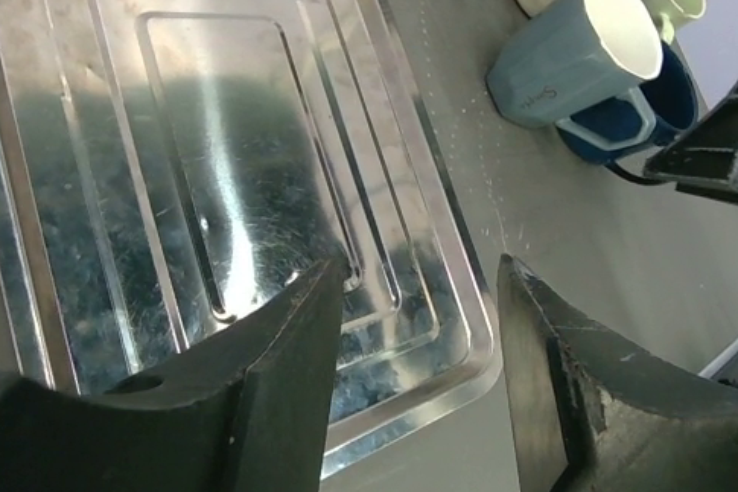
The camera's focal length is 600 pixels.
Input: Give me the side offset to the metal tray seen at <195, 115>, measured from the fingertips. [centimeters] A rough figure will do.
Output: Left: 12 centimetres.
Input: Along the approach vector, what's the offset from the TCP to the metal tray seen at <195, 115>, in centimeters? A rough figure will do.
Output: 16 centimetres.
